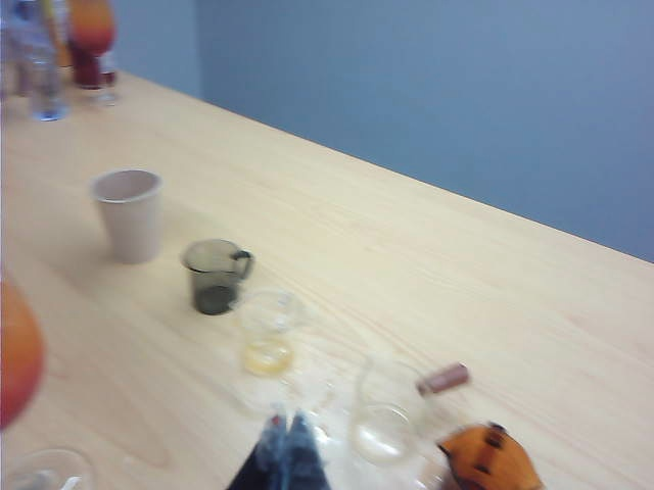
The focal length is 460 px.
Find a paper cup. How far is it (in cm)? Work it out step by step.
Pixel: (141, 218)
Endpoints: (126, 169), (126, 262)
Size in pixels = 262 - 169 = 93 px
Actual size ~ 10.9 cm
Distance = focal length * actual size / size in pixels = 460 * 10.9 / 93 = 53.9 cm
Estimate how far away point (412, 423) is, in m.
0.404
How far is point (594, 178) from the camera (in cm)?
136.2
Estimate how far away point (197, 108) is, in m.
0.981
